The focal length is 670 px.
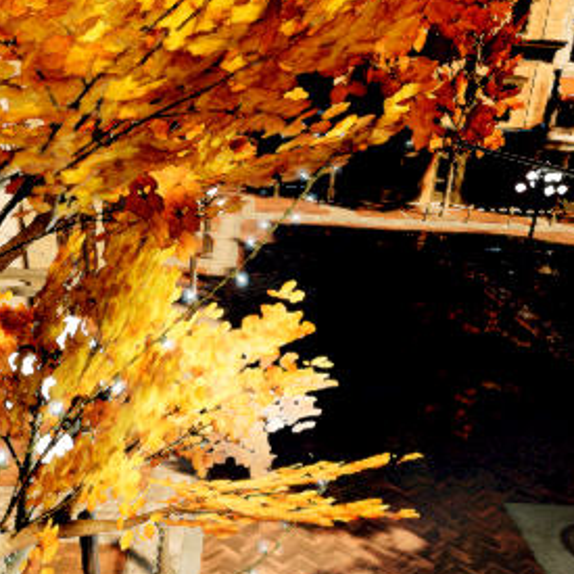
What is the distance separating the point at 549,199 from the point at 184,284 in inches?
1061

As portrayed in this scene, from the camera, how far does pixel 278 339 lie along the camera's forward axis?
3895 mm

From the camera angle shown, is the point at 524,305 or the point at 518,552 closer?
the point at 518,552

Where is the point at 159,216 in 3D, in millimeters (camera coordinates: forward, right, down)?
(2524, -469, -231)

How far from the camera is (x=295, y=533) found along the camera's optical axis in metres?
8.63

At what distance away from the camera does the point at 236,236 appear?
27.6 metres

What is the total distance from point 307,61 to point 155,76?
1.60 ft

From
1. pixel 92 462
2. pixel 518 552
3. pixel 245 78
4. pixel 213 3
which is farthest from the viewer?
pixel 518 552

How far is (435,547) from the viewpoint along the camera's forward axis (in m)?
8.53

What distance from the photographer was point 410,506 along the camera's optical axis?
31.2 feet

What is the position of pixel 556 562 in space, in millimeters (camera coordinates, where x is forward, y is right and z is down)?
(8399, 3545, 3641)

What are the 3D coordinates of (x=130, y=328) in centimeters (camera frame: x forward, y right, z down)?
(353, -83, 24)

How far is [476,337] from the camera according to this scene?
17485 mm

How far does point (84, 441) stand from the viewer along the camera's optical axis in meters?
3.34

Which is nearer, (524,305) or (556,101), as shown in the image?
(524,305)

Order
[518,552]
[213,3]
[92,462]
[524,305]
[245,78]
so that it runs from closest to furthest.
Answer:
[213,3] → [245,78] → [92,462] → [518,552] → [524,305]

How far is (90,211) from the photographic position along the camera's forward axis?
8.72ft

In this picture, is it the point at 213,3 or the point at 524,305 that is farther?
the point at 524,305

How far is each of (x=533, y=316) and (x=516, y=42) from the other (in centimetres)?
1954

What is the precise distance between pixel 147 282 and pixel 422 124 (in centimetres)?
166

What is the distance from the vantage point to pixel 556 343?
16.9m

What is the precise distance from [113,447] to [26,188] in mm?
1362

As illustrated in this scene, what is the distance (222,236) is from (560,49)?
835 inches
